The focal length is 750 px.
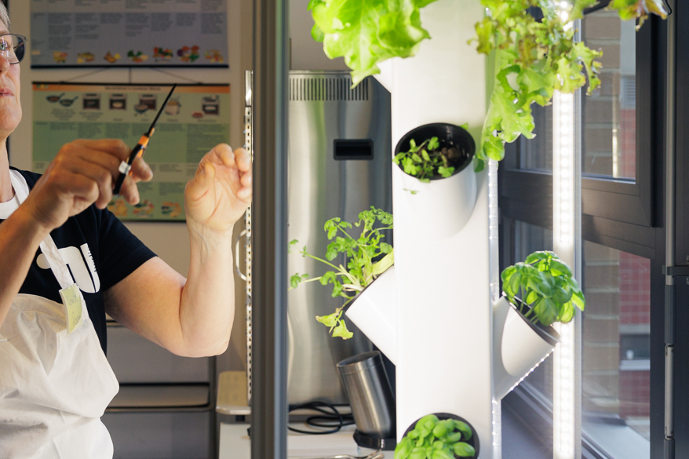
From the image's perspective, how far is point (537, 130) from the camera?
2348 mm

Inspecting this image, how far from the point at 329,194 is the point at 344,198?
0.16ft

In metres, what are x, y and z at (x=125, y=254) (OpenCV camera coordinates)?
(-0.37, 0.04, 1.27)

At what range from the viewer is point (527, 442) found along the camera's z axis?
7.22 ft

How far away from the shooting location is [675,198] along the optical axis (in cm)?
155

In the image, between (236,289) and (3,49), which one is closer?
(3,49)

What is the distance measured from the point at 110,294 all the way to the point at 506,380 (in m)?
0.73

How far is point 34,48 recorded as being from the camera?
10.3ft

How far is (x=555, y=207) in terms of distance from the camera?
3.18ft

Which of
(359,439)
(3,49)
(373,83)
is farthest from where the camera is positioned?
(373,83)

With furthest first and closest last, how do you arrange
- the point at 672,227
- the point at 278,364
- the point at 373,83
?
the point at 373,83, the point at 672,227, the point at 278,364

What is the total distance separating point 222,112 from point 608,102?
1.82 m

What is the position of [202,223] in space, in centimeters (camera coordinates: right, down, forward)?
(-21, -1, 109)

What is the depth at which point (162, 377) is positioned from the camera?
3.15 meters

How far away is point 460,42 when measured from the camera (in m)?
0.76

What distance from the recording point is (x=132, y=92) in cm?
321

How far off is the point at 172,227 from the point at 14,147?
0.76 m

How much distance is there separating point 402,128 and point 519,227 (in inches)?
70.9

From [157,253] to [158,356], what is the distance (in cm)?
46

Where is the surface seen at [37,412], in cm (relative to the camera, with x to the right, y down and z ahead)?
(-44, 26, 108)

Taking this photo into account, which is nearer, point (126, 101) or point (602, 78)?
point (602, 78)

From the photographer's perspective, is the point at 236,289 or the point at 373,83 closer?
the point at 373,83

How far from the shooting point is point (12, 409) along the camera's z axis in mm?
1065
